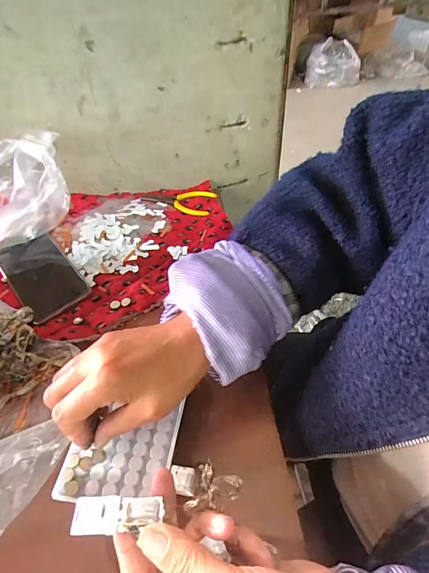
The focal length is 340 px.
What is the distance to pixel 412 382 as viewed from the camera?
0.225 m

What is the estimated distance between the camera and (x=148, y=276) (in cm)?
44.6

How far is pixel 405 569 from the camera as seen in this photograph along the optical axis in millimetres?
210

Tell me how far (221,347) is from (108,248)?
28.1 cm

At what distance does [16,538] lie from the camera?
0.272 meters

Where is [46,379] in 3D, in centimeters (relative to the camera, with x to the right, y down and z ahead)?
(-18.2, 10.0, 36.4)

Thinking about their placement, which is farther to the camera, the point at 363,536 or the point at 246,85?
the point at 246,85

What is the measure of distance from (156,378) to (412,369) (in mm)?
179

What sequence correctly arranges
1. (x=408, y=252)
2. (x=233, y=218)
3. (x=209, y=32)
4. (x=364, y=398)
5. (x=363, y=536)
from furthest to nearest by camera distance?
(x=233, y=218)
(x=209, y=32)
(x=363, y=536)
(x=364, y=398)
(x=408, y=252)

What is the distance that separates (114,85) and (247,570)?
0.526m

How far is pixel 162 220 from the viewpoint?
1.709 ft

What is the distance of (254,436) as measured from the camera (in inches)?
12.31

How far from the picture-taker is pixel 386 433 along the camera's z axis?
9.60 inches

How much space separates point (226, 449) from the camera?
30.6 cm

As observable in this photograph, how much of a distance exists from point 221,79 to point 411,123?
1.028 ft

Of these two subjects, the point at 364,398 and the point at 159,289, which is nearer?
the point at 364,398

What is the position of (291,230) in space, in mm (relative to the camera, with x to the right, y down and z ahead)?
(71, -51, 308)

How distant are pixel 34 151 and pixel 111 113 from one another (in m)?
0.123

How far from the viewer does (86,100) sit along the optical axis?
463 mm

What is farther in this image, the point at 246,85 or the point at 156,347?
the point at 246,85

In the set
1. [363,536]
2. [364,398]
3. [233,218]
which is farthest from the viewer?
[233,218]

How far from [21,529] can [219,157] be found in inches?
20.66

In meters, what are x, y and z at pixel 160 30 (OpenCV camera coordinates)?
(-0.066, -0.314, 0.414)
